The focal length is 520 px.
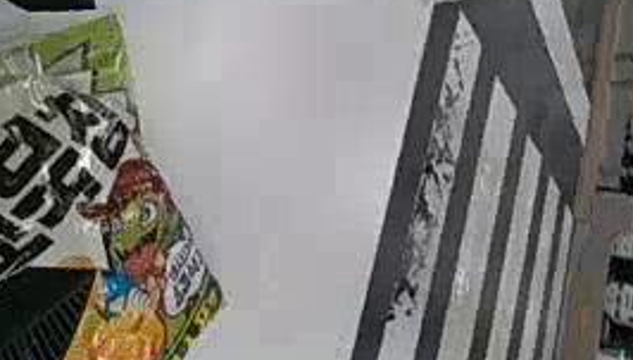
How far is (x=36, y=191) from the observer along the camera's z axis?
237mm

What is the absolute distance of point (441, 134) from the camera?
2.71 meters

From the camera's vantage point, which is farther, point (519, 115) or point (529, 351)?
point (529, 351)

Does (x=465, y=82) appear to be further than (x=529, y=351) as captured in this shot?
No

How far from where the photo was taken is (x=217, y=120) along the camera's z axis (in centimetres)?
40.0

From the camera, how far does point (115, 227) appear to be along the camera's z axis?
272 millimetres

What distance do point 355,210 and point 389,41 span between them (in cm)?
20.2

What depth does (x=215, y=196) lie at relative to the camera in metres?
0.41

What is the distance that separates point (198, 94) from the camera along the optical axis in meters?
0.38

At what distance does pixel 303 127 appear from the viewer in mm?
490

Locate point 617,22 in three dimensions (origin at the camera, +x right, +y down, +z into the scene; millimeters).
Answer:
(3670, -1935, 6440)

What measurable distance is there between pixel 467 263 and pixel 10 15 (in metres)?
3.20

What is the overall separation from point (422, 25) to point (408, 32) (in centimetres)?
4.4

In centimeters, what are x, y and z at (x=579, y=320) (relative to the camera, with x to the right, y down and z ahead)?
(302.3, 160.9, 635.9)

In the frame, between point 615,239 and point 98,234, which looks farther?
point 615,239

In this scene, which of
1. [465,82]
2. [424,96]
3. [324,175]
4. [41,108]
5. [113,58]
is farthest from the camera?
[465,82]

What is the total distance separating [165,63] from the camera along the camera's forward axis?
1.160 feet

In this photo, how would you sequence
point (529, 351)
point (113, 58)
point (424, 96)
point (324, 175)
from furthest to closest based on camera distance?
1. point (529, 351)
2. point (424, 96)
3. point (324, 175)
4. point (113, 58)

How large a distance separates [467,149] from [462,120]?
0.19 meters

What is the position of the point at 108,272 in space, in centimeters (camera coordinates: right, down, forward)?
(-11.2, 5.0, 27.3)

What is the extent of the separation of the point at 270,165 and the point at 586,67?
20.734 feet

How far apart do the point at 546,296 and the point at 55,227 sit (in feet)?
18.16

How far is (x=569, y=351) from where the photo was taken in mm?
6187
